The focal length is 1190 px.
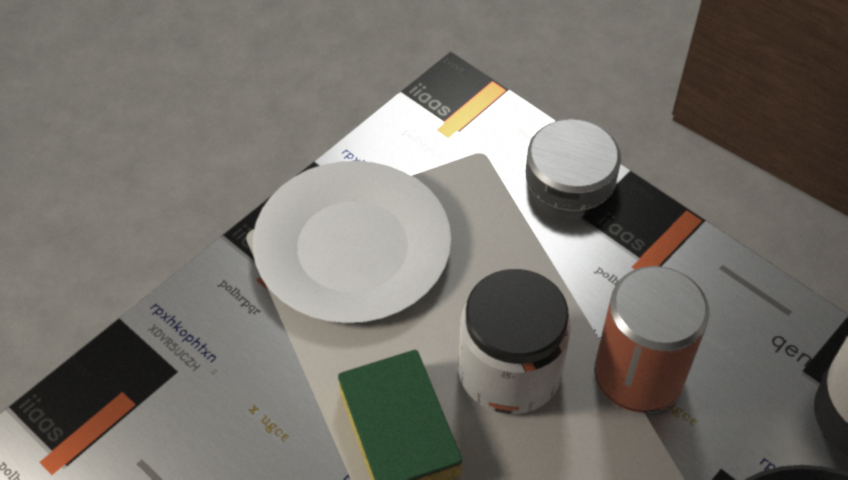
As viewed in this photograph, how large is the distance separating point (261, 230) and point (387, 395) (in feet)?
0.671

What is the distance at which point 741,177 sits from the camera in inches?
87.84

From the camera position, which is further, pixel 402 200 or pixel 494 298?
pixel 402 200

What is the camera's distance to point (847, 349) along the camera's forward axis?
2.901 feet

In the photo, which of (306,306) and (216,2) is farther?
(216,2)

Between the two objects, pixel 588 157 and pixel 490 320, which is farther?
pixel 588 157

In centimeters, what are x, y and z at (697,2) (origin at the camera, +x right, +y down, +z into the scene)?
(57.6, -50.0, 249.9)

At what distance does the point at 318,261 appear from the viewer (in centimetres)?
103.5

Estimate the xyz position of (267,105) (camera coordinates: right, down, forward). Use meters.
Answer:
(-0.308, -0.264, 2.332)

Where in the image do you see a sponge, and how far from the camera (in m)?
(399, 420), 0.920 m

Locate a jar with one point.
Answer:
(513, 341)

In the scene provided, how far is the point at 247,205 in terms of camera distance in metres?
2.192

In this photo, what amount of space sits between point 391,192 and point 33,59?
1567 millimetres

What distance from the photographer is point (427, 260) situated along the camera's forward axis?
1.026 meters

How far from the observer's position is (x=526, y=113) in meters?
1.139

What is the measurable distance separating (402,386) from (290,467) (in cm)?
10.8

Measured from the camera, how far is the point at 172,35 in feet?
8.010

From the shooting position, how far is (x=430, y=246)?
103.5cm

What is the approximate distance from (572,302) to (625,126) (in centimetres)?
134.1
